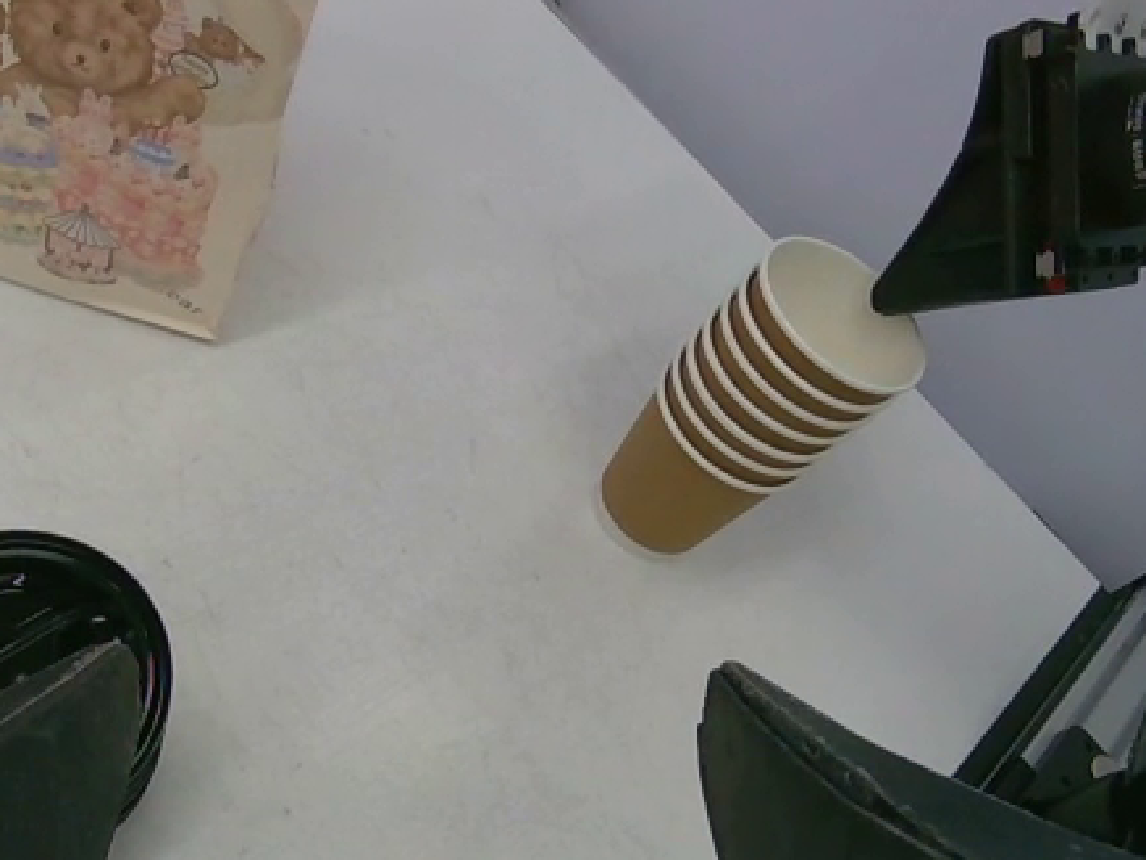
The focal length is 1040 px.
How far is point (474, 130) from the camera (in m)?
0.718
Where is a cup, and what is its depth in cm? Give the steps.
Position in the image: (860, 356)
Endpoints: (767, 256), (901, 390)
Size in pixels = sqrt((901 - 767)^2 + (390 - 256)^2) = 190 px
Real size ≈ 8.4 cm
Depth = focal length * real size / size in pixels = 1040 * 8.4 / 190 = 46.0 cm
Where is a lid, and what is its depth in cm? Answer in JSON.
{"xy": [1, 606], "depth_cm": 32.0}
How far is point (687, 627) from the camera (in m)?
0.554
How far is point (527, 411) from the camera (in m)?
0.593
